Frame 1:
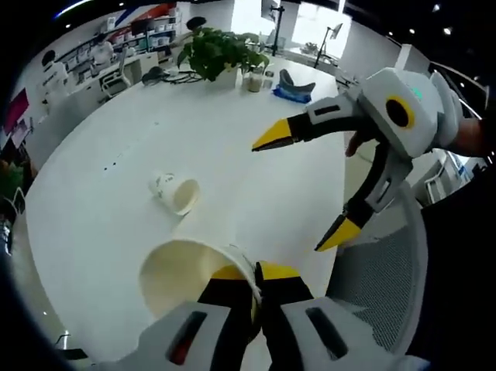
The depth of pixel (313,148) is 46.3 cm.
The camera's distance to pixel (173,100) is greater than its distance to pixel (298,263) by 28.3 cm.
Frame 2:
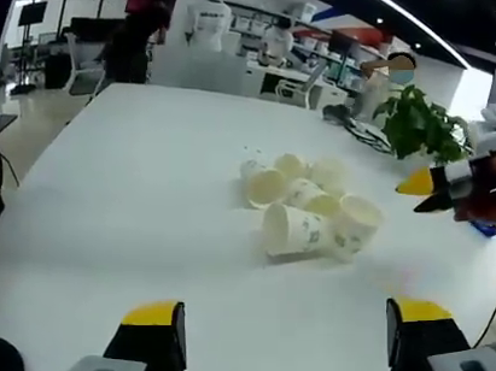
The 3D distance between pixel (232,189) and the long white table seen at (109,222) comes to 23.0 cm.
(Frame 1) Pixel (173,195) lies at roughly 24.4 cm from the camera.
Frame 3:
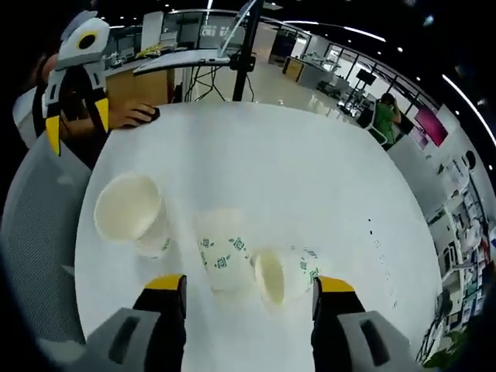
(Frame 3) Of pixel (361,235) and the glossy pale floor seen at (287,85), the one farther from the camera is the glossy pale floor seen at (287,85).
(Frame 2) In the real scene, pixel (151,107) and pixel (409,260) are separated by 82.2 cm, point to point.
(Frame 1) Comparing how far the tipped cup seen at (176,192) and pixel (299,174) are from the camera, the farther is pixel (299,174).
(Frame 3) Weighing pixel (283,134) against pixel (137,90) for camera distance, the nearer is pixel (283,134).
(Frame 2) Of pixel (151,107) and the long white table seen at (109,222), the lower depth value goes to the long white table seen at (109,222).
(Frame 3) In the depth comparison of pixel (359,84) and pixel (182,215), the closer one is pixel (182,215).
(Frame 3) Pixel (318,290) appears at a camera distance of 7.8 cm.
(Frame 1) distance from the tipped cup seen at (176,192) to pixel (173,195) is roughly 0.8 cm
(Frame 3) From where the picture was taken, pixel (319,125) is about 52.6 cm away.
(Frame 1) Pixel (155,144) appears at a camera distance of 39.6 cm.
